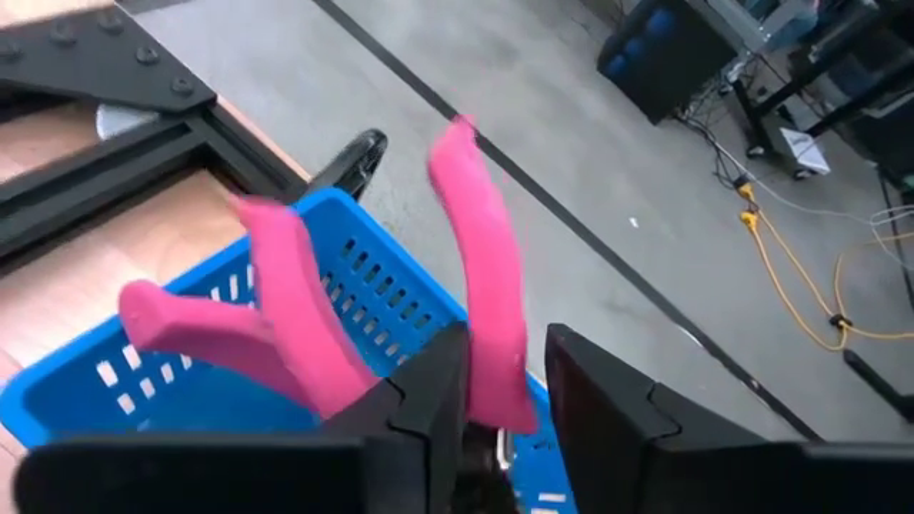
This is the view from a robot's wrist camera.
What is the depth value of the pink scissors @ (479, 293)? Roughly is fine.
10 centimeters

